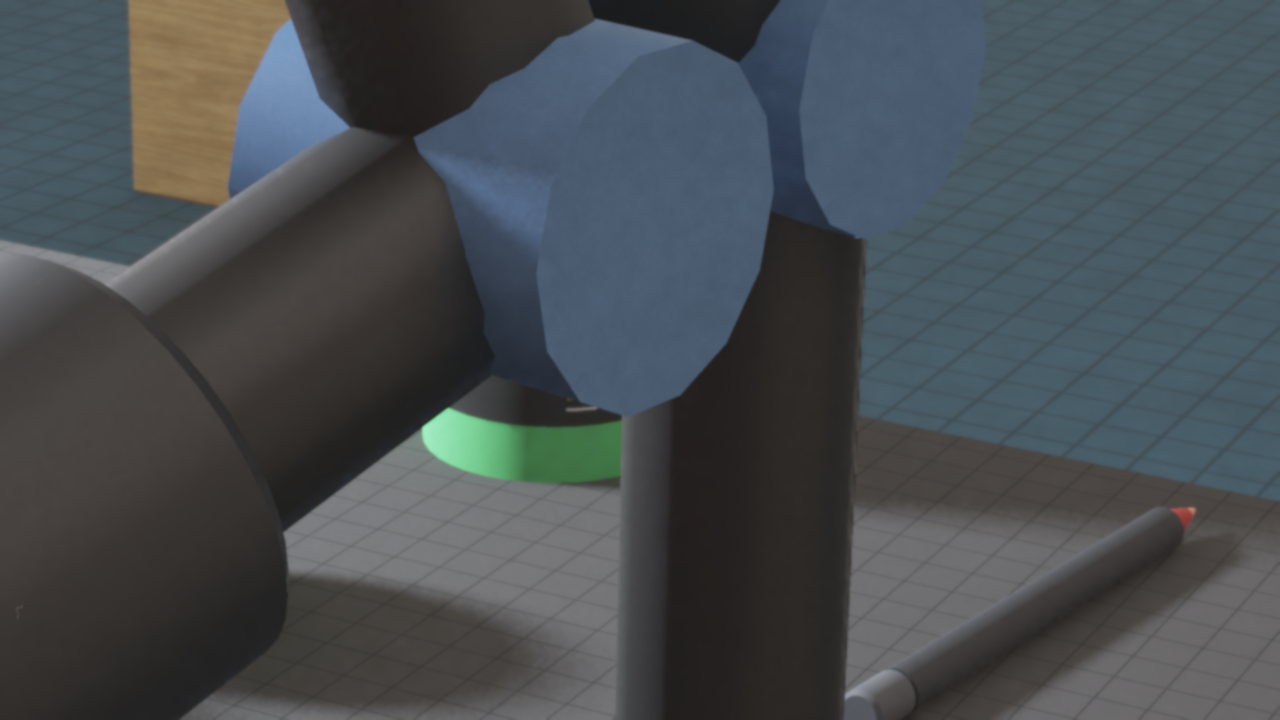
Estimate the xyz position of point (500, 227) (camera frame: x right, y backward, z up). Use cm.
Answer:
(-1.9, -45.5, 1.8)

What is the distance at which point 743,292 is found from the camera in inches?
19.34

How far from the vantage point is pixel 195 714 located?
28.81 inches

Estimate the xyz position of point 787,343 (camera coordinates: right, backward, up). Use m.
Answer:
(0.024, -0.565, 0.003)

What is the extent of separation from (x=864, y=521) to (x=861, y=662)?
0.267ft

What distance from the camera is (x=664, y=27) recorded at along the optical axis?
1.723 ft

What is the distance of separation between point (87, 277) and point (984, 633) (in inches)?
14.36

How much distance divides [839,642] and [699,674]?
27 millimetres

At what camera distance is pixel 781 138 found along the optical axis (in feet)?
1.759

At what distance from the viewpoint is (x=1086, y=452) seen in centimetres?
288.7

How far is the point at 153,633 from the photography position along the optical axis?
418 millimetres

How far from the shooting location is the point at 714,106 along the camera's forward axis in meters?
0.475

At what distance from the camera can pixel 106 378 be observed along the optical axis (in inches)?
16.46

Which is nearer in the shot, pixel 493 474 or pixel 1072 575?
pixel 1072 575

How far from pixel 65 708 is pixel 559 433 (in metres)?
0.447

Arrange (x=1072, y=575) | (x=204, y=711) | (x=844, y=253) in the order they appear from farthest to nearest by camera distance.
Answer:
(x=1072, y=575)
(x=204, y=711)
(x=844, y=253)

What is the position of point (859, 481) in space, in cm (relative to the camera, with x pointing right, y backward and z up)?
(5.5, -86.5, -3.1)

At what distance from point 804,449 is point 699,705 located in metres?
0.050

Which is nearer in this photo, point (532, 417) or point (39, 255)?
point (532, 417)

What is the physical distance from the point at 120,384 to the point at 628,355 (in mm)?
82

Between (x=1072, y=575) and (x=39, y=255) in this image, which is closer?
(x=1072, y=575)

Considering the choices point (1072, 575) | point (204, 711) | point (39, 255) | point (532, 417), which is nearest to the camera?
point (204, 711)

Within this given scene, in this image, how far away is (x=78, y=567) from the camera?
1.343 ft
